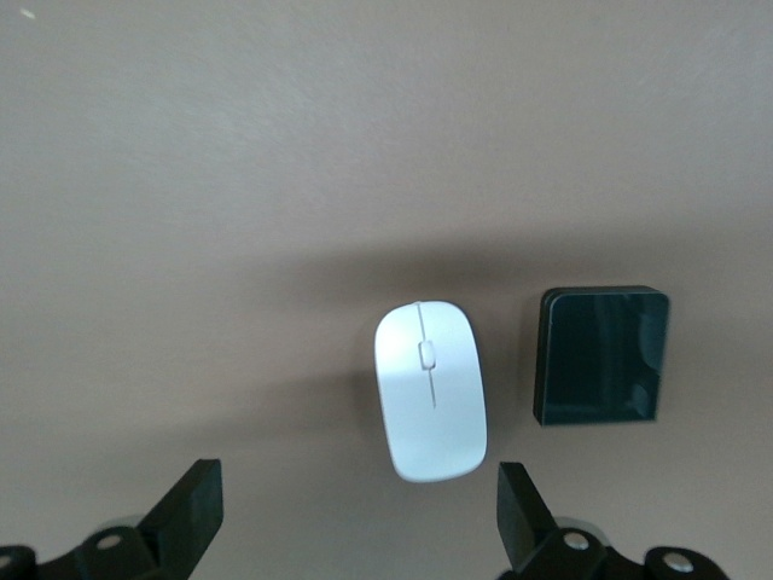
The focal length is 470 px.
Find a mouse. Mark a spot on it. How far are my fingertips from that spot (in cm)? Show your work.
Where the fingertips would meet: pixel (360, 472), depth ≈ 16.4 cm
Mouse: pixel (428, 365), depth ≈ 26.1 cm
Ahead = object depth - fingertip depth = 26.1 - 16.4 = 9.7 cm
Right of the fingertips ≈ 3.1 cm
Down from the fingertips ≈ -2.3 cm
Total distance = √(ahead² + right² + down²) = √(9.7² + 3.1² + (-2.3)²) = 10.4 cm
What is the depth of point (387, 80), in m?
0.245
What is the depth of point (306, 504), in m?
0.299
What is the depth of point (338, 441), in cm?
29.1
